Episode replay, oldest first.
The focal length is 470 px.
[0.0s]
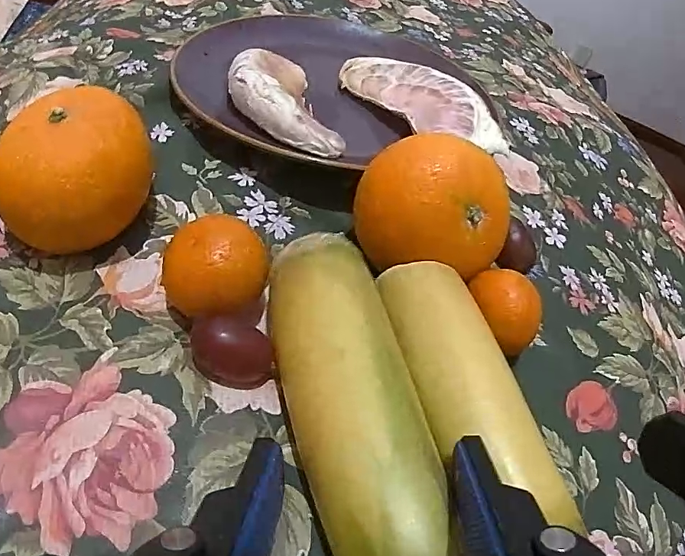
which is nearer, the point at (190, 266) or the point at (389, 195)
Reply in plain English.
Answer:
the point at (190, 266)
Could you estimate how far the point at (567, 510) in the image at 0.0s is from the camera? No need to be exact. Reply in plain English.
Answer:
11 cm.
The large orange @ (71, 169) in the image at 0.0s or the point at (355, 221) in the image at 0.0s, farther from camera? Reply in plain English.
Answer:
The farther one is the point at (355, 221) in the image at 0.0s.
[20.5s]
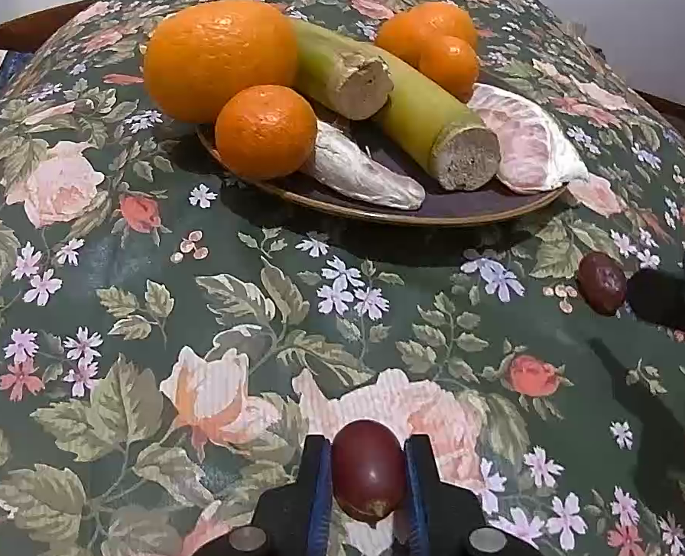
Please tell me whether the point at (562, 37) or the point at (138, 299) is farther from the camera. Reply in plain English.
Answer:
The point at (562, 37) is further.
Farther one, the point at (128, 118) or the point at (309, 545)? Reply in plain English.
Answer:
The point at (128, 118), it's more distant.
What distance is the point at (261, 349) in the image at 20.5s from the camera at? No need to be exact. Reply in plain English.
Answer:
Maybe 15 cm.
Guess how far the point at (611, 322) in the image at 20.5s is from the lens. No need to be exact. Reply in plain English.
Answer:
The depth is 17 cm.
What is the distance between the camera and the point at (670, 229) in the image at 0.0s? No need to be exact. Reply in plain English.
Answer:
Roughly 32 cm.
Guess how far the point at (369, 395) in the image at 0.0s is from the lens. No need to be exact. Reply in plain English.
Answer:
Somewhere near 12 cm.
